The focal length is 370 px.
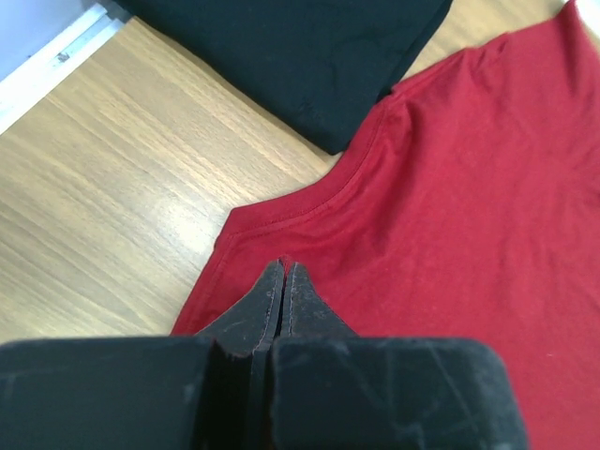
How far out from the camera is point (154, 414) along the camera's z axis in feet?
0.10

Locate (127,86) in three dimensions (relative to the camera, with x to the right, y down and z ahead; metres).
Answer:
(-0.130, -0.107, 0.271)

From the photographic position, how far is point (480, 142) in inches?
13.45

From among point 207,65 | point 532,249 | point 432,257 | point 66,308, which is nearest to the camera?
point 66,308

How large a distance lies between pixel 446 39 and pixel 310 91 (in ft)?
0.56

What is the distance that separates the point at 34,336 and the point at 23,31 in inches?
8.53

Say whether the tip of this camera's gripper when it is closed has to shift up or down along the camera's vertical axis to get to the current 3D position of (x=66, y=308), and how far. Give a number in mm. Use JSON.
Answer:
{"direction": "down", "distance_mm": 36}

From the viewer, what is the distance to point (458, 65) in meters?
0.34

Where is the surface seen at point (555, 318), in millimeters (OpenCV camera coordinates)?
(235, 82, 338)

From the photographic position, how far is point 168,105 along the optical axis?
27.7 cm

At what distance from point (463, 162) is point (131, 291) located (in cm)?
29.7

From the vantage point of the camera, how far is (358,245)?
29.2cm

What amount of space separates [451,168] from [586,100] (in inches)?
7.47

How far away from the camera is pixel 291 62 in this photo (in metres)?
0.28

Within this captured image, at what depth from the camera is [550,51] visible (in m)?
0.38

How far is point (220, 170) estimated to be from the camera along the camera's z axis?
0.28 metres

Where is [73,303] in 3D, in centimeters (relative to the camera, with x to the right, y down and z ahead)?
(-15.4, 4.9, 24.5)

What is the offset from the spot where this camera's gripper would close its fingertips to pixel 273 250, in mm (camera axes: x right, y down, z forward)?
(-16, -1, 128)

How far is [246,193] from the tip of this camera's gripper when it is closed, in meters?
0.15

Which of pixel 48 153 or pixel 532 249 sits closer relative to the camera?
pixel 48 153

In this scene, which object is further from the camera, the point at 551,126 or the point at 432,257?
the point at 551,126

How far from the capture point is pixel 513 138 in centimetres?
35.2

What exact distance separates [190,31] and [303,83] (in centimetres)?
9.1

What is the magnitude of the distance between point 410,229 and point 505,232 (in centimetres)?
10.0

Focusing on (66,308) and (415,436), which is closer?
(415,436)

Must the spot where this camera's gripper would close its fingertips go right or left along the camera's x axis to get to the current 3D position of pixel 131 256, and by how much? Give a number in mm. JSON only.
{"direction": "left", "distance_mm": 115}

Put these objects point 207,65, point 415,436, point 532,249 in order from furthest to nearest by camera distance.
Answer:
1. point 532,249
2. point 207,65
3. point 415,436
